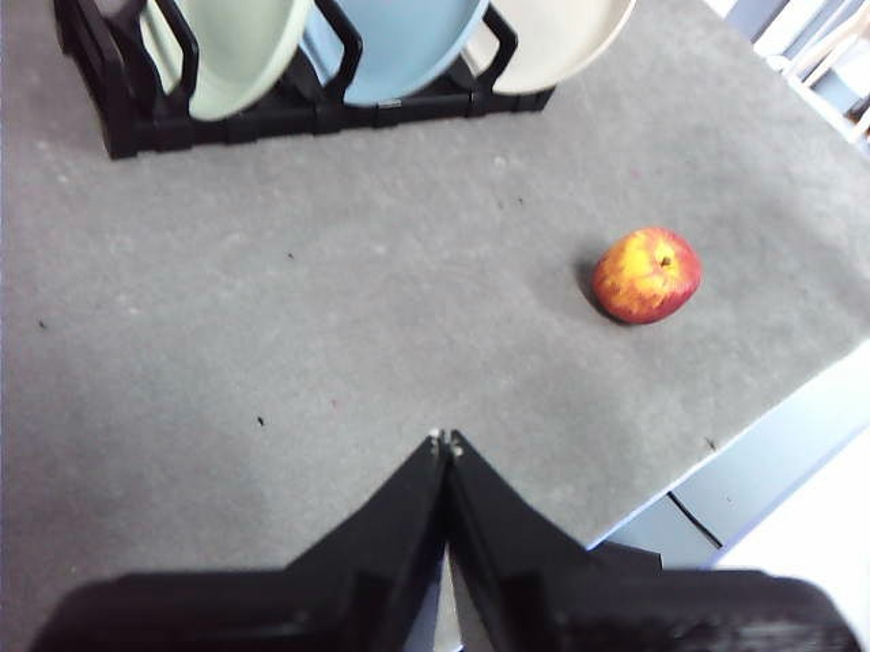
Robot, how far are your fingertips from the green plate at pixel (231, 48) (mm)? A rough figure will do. 388 millimeters
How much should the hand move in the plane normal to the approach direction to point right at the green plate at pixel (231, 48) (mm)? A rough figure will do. left 145 millimeters and up 102 millimeters
